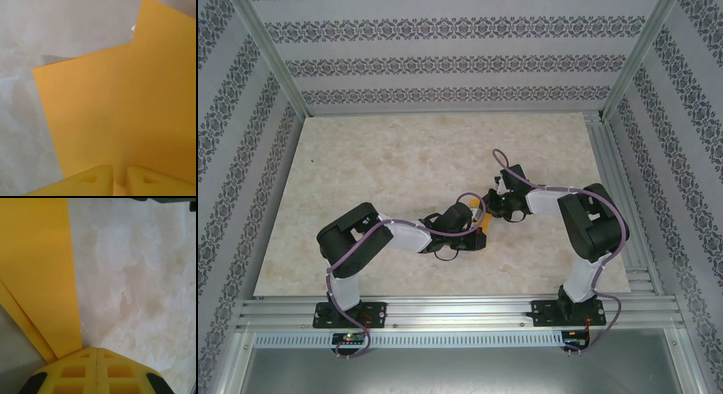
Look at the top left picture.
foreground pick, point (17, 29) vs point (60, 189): Point (60, 189)
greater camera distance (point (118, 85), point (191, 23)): Point (118, 85)
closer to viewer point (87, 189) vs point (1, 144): Point (87, 189)
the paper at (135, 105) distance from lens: 8.1 centimetres
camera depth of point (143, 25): 7.1 centimetres
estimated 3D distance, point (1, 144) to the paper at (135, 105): 10.6 centimetres
